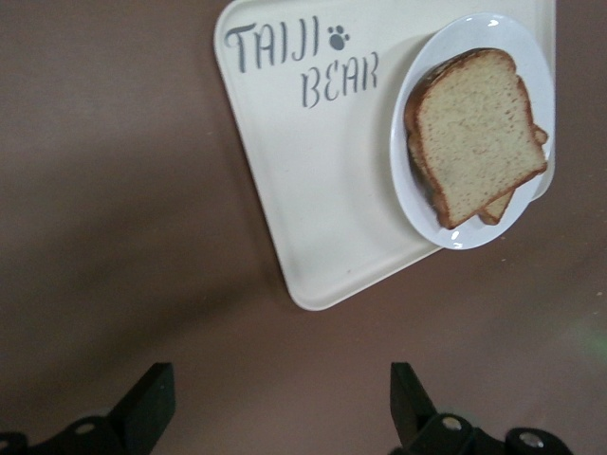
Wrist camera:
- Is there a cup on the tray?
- No, there's no cup.
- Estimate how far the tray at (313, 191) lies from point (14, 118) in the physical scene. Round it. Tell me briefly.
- About 8 inches apart.
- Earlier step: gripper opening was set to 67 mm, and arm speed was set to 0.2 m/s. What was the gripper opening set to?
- The gripper opening was set to 67 mm.
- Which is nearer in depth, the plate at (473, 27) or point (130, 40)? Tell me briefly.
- Should be point (130, 40).
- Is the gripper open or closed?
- Open
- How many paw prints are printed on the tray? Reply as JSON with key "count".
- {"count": 1}
